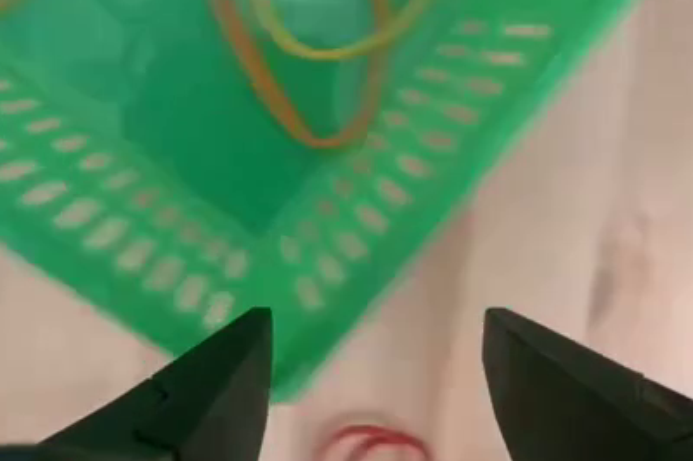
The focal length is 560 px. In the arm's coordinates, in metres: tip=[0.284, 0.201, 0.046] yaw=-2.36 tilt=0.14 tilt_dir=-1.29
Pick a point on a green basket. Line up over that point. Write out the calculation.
Green basket: pixel (64, 113)
Going straight down, the gripper lands at: (360, 254)
Offset right in the image ≈ -0.076 m
Offset up in the image ≈ 0.039 m
Image right, in the arm's axes = (cos(yaw), sin(yaw)) = (cos(-2.36), sin(-2.36)) = (-0.710, -0.704)
Image up, in the arm's axes = (-sin(yaw), cos(yaw)) = (0.704, -0.710)
Move = offset right × image right + offset up × image up = -0.076 × (-0.710, -0.704) + 0.039 × (0.704, -0.710) = (0.081, 0.026) m
Target = tip + move = (0.284, 0.201) + (0.081, 0.026) = (0.365, 0.227) m
Distance to move = √(0.081² + 0.026²) = 0.085 m
Already lined up (within 0.02 m)? 0.085 ≥ 0.02, so no
